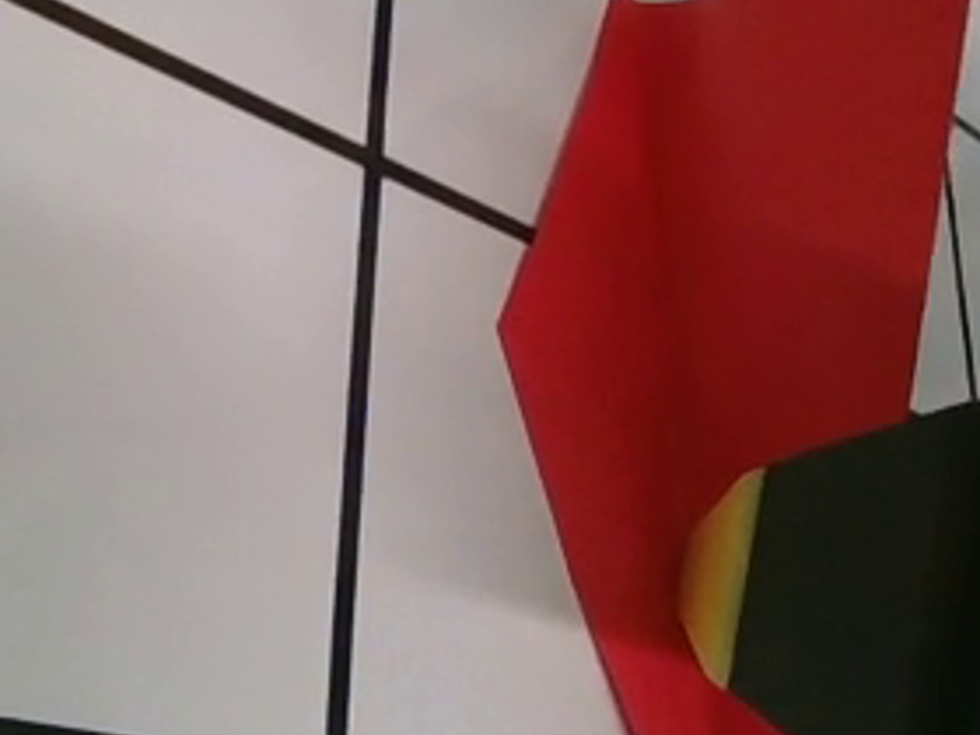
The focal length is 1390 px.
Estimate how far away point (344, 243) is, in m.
0.224
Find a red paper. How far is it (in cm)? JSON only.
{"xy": [719, 285], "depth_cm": 26.5}
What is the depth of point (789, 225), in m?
0.258
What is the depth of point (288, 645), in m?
0.195
